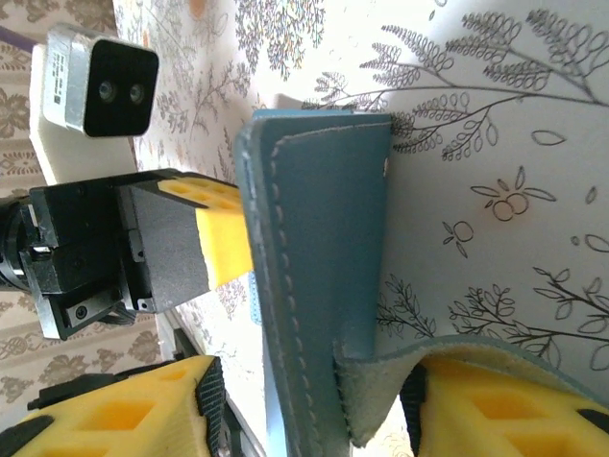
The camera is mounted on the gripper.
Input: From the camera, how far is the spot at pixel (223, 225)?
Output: about 15.2 cm
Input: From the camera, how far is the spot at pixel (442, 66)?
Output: about 9.6 cm
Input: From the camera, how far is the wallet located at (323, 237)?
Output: about 8.0 cm
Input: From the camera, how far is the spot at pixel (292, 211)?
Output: about 6.8 cm
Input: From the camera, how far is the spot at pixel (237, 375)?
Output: about 30.7 cm
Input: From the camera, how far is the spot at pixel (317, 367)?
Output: about 8.2 cm
